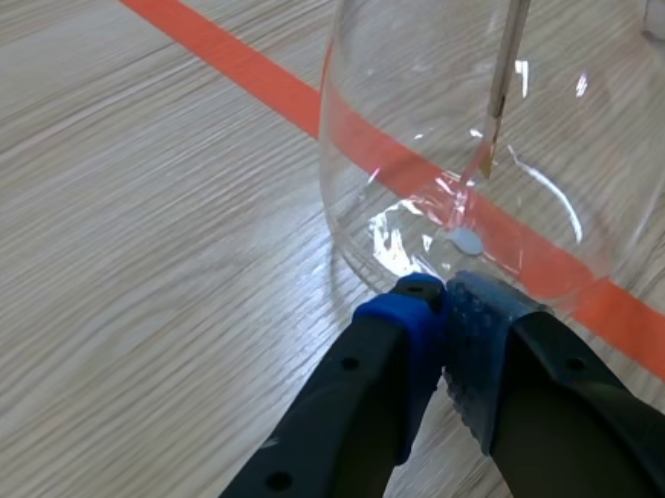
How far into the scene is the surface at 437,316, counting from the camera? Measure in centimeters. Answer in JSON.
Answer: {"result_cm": 14.3}
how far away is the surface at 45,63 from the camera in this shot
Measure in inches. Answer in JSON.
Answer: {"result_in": 10.4}
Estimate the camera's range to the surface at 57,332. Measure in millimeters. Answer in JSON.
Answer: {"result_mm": 180}
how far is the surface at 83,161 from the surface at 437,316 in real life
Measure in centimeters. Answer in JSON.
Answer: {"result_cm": 14.8}
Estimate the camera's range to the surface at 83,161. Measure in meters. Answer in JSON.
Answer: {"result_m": 0.225}
